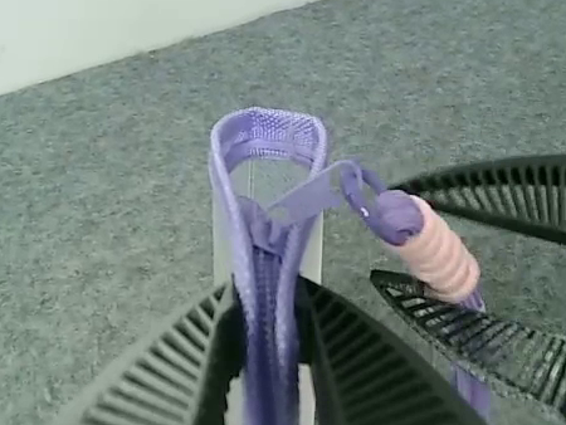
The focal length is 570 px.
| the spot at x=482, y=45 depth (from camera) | 59.2 cm |
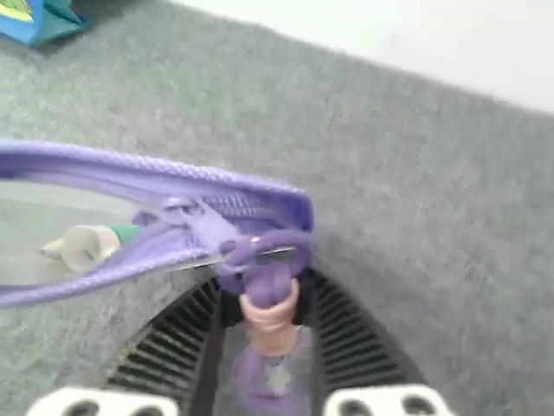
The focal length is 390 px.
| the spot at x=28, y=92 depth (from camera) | 42.9 cm |
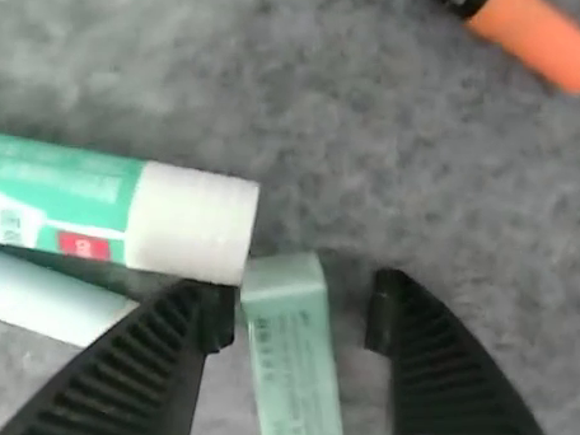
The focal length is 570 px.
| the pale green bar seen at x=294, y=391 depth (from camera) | 11.5 cm |
